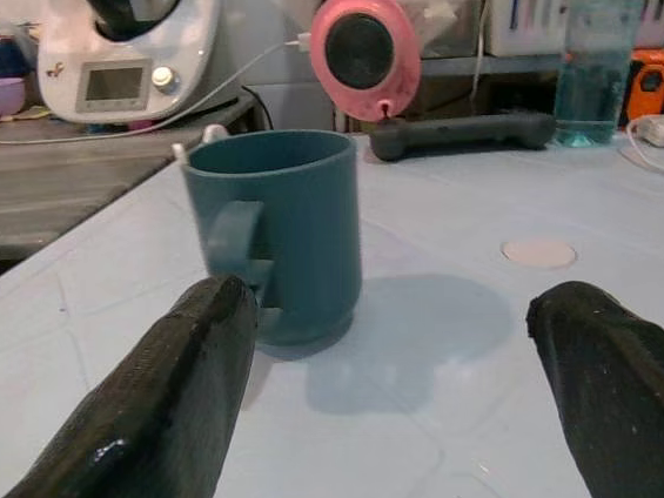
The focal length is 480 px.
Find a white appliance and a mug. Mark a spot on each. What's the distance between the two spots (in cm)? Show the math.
White appliance: pixel (98, 79), depth ≈ 72.2 cm
Mug: pixel (273, 196), depth ≈ 18.8 cm
Difference across the image ≈ 44.9 cm
Depth difference = 72.2 − 18.8 = 53.4 cm
Straight-line distance = √(difference across the image² + depth difference²) = √(44.9² + 53.4²) = 69.8 cm
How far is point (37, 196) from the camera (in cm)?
47.4
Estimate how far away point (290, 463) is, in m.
0.173
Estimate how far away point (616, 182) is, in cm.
42.2
